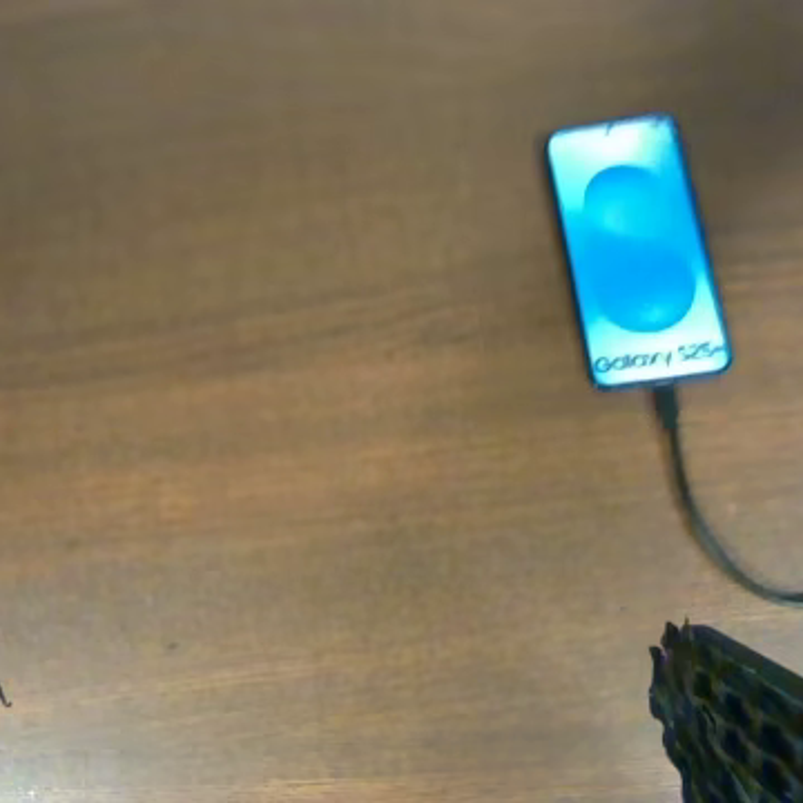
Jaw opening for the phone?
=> Roughly 75 mm
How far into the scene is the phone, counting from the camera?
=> Roughly 405 mm
